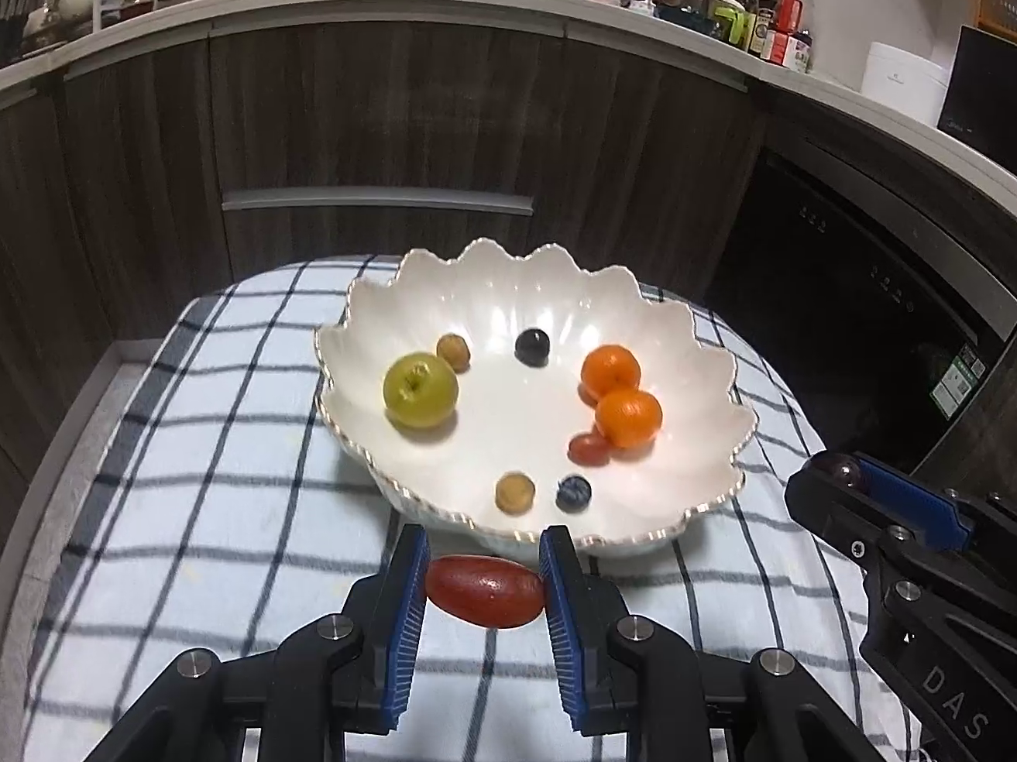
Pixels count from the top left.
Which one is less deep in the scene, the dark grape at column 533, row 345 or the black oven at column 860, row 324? the dark grape
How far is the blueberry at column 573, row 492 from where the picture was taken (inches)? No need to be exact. 11 in
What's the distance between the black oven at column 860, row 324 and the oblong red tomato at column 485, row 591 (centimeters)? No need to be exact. 69 cm
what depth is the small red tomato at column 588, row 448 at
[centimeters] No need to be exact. 30 cm
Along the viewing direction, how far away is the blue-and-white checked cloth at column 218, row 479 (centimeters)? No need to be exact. 27 cm
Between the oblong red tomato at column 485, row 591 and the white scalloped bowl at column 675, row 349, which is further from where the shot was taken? the white scalloped bowl
